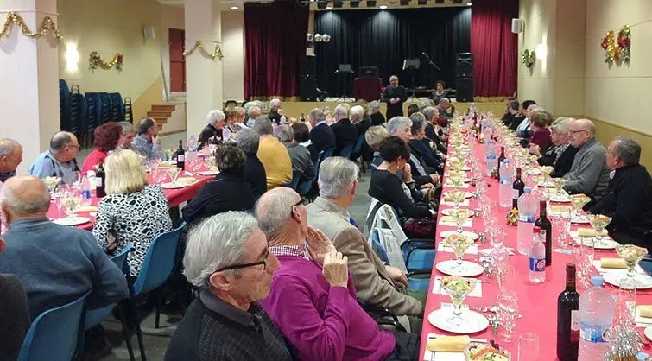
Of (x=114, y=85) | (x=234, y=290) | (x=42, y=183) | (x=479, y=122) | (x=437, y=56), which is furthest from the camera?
(x=437, y=56)

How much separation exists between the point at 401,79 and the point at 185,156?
14643mm

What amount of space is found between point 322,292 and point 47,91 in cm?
792

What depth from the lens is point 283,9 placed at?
19641mm

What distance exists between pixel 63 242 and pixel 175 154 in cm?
460

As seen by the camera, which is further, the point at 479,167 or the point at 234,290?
the point at 479,167

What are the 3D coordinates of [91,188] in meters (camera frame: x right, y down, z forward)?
(-1.91, 0.07, 5.26)

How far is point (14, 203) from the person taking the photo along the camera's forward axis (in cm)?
292

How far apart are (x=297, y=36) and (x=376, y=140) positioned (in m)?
13.9

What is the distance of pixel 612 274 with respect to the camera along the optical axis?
9.58 ft

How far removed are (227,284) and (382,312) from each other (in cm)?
133

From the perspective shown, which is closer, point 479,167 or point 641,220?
point 641,220

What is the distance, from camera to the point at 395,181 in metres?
4.74

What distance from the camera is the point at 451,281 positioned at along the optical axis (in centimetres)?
244

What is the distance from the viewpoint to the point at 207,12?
13711 mm

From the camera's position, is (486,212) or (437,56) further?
(437,56)

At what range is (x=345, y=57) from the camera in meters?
21.1

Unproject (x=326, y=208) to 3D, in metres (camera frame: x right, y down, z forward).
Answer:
(0.00, 0.14, 3.15)

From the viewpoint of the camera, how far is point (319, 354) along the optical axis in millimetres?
2199

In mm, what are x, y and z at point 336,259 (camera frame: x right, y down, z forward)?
(38, 287, 2342)

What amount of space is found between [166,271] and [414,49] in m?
18.1

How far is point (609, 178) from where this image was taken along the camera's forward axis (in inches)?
217

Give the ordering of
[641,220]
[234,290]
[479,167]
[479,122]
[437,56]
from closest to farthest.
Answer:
[234,290]
[641,220]
[479,167]
[479,122]
[437,56]
